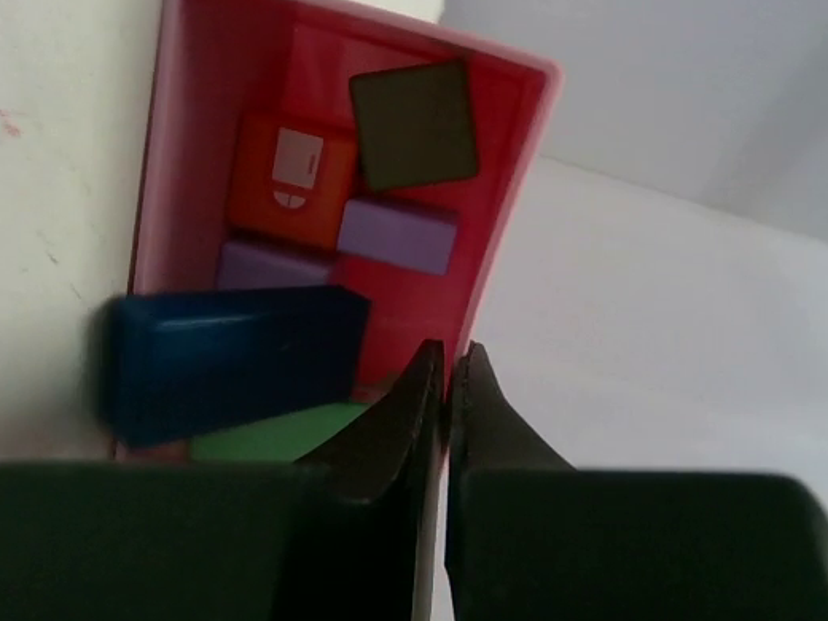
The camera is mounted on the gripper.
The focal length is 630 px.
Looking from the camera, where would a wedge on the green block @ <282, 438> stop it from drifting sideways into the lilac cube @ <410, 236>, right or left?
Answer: right
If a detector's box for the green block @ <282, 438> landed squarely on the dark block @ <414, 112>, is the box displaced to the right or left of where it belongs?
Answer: right
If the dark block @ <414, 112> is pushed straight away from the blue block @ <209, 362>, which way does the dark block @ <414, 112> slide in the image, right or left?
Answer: right
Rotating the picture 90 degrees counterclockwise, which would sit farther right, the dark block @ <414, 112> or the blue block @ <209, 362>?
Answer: the blue block
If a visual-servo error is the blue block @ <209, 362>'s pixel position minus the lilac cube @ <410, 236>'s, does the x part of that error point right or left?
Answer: left
